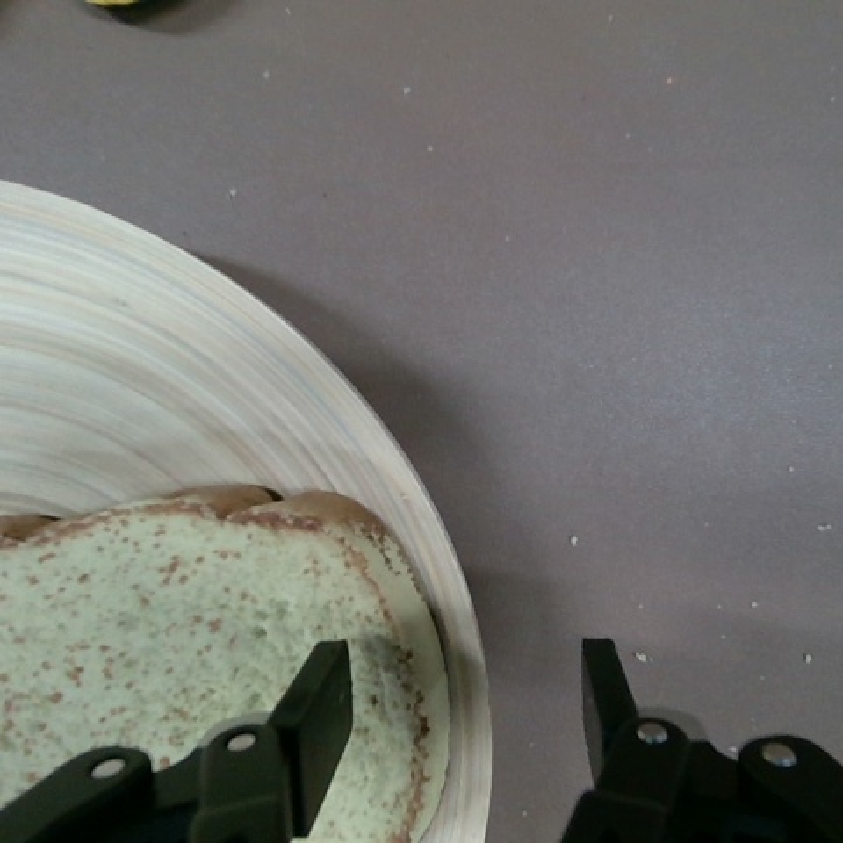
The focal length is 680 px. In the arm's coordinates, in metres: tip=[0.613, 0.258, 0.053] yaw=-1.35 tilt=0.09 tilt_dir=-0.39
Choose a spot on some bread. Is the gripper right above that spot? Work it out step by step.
Bread: pixel (120, 633)
Where the gripper would land: (465, 662)
Error right in the picture ≈ -0.082 m
Error up in the picture ≈ 0.011 m
Picture right, in the arm's axes = (cos(yaw), sin(yaw)) = (cos(-1.35), sin(-1.35)) = (0.219, -0.976)
Picture up, in the arm's axes = (-sin(yaw), cos(yaw)) = (0.976, 0.219)
Move = error right × picture right + error up × picture up = -0.082 × (0.219, -0.976) + 0.011 × (0.976, 0.219) = (-0.007, 0.082) m
New position = tip + move = (0.613, 0.258) + (-0.007, 0.082) = (0.606, 0.340) m
Length of the move = √((-0.007)² + 0.082²) = 0.082 m
Lined up (within 0.02 m)? 0.082 ≥ 0.02, so no
